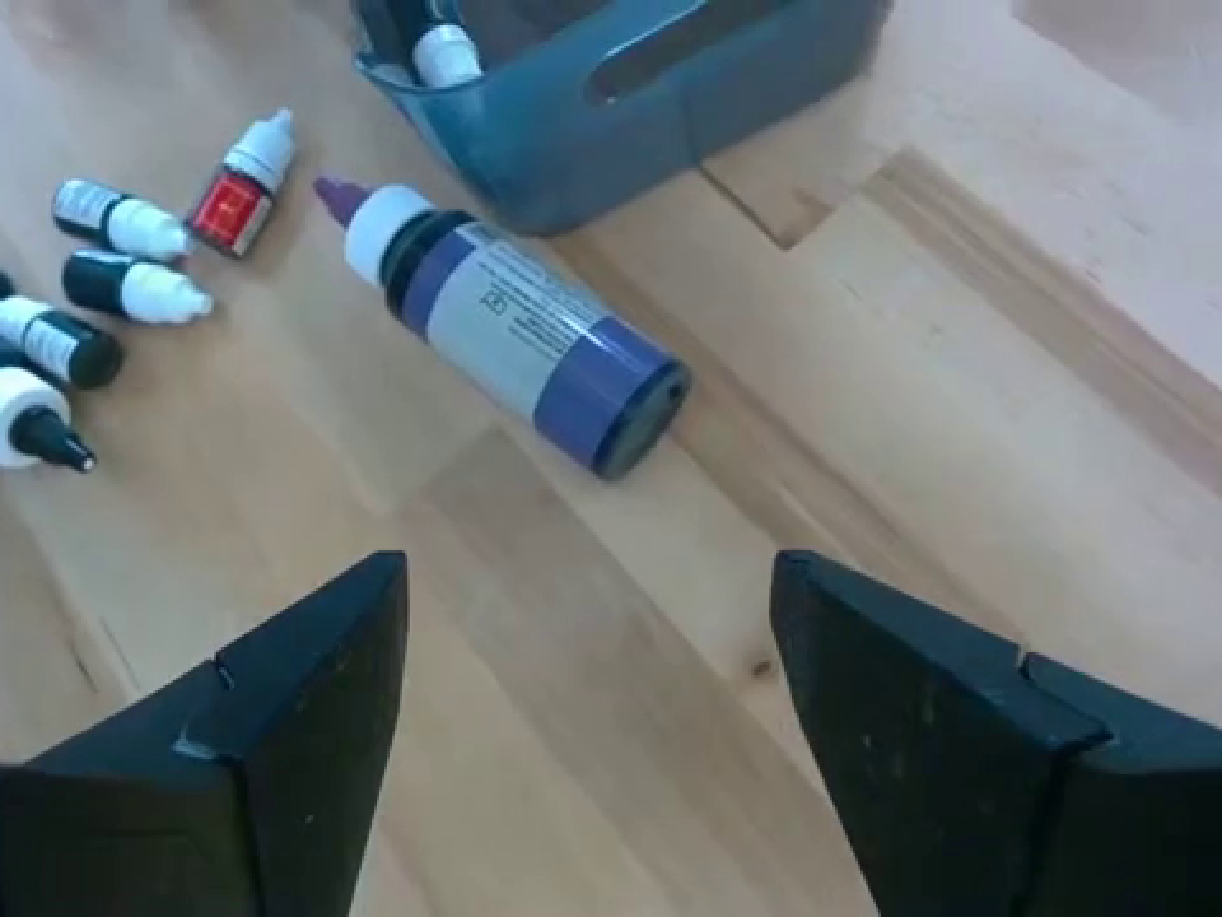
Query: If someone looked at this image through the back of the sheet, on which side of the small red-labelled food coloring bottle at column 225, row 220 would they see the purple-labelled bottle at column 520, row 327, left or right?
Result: left
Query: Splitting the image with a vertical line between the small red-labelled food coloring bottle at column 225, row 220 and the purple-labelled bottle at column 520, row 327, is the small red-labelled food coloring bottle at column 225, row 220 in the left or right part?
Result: left
